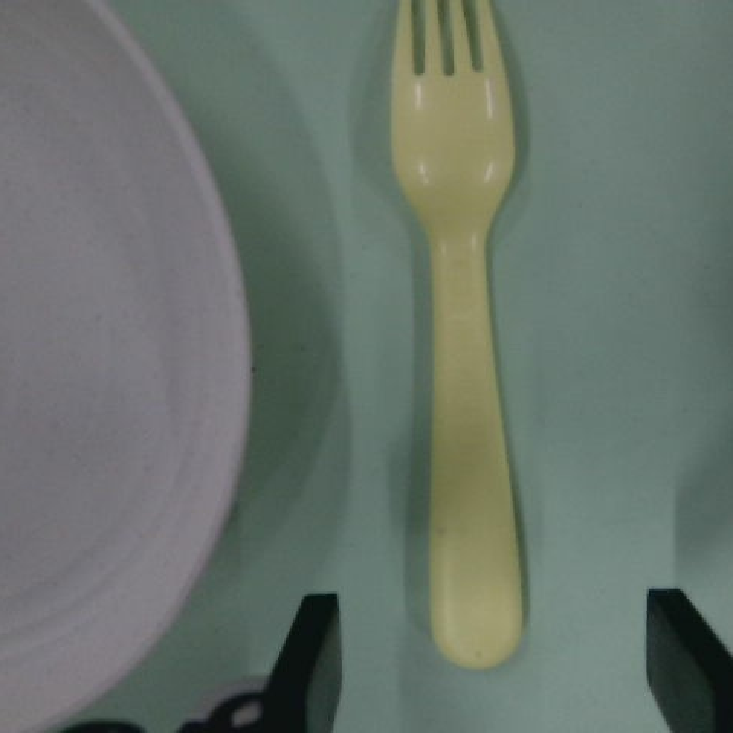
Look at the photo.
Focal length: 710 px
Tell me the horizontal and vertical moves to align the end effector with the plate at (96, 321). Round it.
Left 9 cm, up 7 cm.
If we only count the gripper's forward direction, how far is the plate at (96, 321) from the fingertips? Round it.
Around 1 cm.
